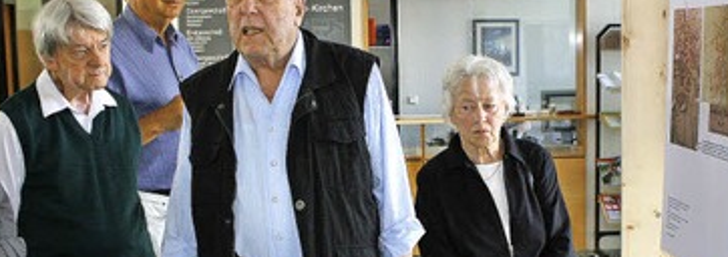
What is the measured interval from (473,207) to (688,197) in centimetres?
61

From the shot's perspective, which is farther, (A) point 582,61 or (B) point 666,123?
(A) point 582,61

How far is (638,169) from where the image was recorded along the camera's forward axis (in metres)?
2.45

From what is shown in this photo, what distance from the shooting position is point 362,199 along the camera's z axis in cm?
195

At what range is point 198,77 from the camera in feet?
6.88

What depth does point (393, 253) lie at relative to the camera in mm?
1999

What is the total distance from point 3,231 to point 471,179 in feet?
3.90

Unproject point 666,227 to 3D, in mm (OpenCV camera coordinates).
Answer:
(788, 260, 2210)

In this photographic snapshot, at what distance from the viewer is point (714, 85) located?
187 centimetres

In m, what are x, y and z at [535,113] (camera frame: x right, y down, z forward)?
(1.31, -0.12, 6.56)

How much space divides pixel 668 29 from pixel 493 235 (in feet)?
2.40

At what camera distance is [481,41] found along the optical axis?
661cm

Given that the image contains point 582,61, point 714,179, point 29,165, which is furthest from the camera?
point 582,61

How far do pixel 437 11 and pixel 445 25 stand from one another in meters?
0.12

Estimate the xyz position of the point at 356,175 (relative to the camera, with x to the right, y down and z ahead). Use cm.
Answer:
(-1, 10, 194)

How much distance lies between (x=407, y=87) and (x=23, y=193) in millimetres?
4552

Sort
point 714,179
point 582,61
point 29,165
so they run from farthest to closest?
point 582,61 > point 29,165 > point 714,179

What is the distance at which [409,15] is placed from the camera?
6.62 meters

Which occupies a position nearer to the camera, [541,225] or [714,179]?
[714,179]

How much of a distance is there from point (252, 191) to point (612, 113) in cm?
489

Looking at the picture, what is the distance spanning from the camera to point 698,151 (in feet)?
6.43

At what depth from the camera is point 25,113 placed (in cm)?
235
